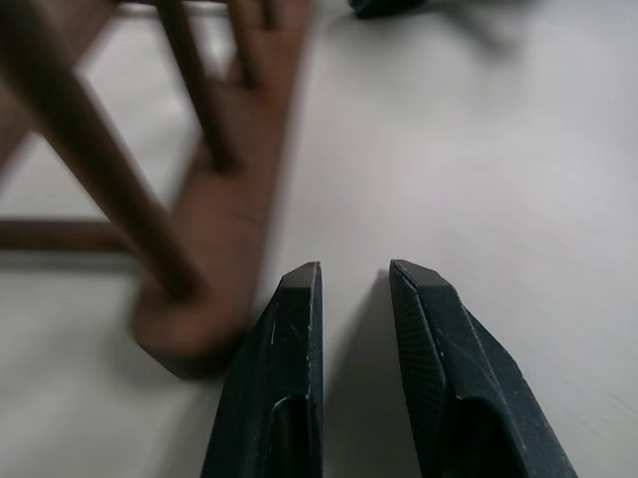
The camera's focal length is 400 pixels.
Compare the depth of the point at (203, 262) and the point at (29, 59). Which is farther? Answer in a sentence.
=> The farther one is the point at (203, 262).
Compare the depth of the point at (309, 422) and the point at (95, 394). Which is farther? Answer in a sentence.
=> The farther one is the point at (95, 394).
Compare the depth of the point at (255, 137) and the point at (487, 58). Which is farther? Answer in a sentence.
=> The farther one is the point at (487, 58).
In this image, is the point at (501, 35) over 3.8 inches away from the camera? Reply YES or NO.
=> YES
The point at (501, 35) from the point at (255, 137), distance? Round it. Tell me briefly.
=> Best guess: 5 inches.
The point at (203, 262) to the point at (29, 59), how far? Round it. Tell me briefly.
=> Roughly 2 inches.
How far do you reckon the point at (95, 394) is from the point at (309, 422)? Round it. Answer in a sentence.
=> My estimate is 2 inches.
